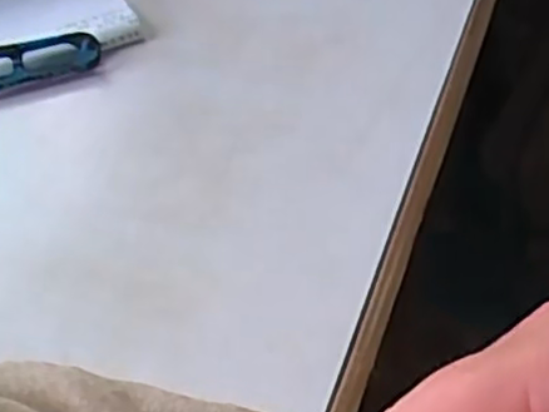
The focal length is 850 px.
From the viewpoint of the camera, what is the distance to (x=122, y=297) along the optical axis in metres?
0.32

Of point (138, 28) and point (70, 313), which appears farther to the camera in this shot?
point (138, 28)

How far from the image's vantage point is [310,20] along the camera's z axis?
429 millimetres

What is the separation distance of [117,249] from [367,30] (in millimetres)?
168

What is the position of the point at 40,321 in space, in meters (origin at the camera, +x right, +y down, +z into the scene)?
(-0.088, 0.043, 0.316)

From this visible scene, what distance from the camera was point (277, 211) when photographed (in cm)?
34.1

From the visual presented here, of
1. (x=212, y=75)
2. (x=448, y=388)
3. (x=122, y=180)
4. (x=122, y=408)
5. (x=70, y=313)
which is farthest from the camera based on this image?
(x=212, y=75)

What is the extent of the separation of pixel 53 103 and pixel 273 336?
0.546ft

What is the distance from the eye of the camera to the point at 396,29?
418 mm

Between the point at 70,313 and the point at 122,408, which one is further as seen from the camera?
the point at 70,313

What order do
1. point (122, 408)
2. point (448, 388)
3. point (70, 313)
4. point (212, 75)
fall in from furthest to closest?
point (212, 75) → point (70, 313) → point (122, 408) → point (448, 388)

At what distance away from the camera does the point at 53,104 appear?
394 millimetres

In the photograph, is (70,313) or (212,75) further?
(212,75)

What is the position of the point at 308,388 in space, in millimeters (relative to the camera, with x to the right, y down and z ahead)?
(12, 63, 289)

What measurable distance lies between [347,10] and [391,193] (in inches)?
4.93

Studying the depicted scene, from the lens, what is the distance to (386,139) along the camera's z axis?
1.206ft

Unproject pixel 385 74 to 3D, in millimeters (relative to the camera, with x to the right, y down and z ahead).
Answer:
(51, -61, 396)

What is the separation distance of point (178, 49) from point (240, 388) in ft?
0.63

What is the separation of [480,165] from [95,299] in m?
0.70

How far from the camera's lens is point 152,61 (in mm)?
415

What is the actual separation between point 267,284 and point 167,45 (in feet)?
0.52

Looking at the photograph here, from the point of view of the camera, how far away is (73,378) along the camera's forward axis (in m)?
0.28

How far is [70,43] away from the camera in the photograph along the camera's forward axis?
0.41 meters
